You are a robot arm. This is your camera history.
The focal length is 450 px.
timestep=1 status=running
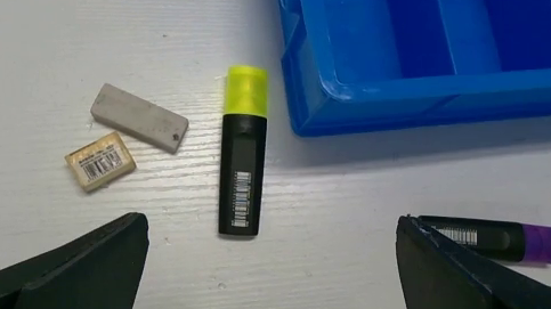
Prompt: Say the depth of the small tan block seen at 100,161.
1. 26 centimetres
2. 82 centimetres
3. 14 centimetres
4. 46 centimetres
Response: 1. 26 centimetres

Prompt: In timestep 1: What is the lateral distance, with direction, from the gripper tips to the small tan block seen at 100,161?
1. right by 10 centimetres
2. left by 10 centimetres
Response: 2. left by 10 centimetres

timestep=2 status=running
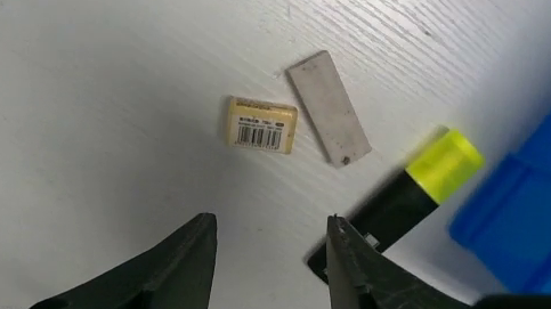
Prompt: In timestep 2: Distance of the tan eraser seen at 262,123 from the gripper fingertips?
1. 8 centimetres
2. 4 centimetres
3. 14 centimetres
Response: 1. 8 centimetres

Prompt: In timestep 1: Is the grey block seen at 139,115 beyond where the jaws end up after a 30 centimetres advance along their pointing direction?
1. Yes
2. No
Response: 2. No

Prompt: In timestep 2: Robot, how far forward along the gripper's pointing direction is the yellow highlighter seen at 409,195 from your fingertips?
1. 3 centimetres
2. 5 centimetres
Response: 2. 5 centimetres

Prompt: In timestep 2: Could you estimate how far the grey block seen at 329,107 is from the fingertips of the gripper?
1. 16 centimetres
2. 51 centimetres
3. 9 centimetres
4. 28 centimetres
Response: 3. 9 centimetres

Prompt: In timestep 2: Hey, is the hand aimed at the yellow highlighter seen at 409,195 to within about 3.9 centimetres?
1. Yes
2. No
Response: 2. No

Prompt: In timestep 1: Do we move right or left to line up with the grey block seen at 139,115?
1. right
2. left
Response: 2. left

